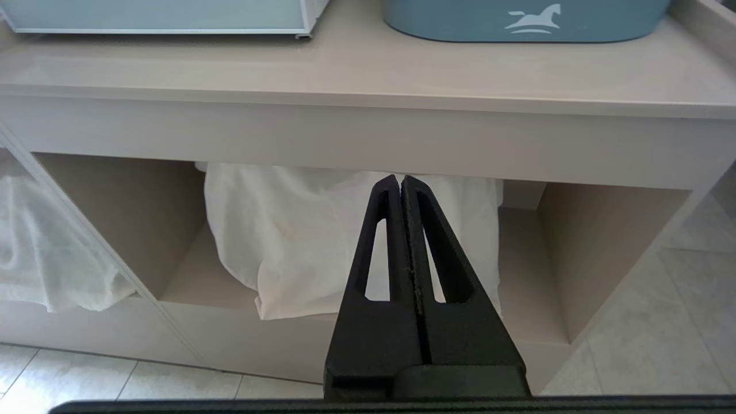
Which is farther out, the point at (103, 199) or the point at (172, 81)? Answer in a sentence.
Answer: The farther one is the point at (103, 199).
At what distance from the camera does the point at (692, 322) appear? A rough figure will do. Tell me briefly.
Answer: Looks like 112 centimeters.
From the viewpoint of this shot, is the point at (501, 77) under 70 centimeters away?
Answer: yes
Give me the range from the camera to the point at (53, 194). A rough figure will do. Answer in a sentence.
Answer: The depth is 58 centimeters.
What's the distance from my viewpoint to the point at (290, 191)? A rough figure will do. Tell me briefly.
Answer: Somewhere near 63 centimeters.
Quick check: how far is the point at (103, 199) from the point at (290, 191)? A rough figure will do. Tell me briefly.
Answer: Close to 32 centimeters.
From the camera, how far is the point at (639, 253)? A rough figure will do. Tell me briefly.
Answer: About 53 centimeters from the camera.
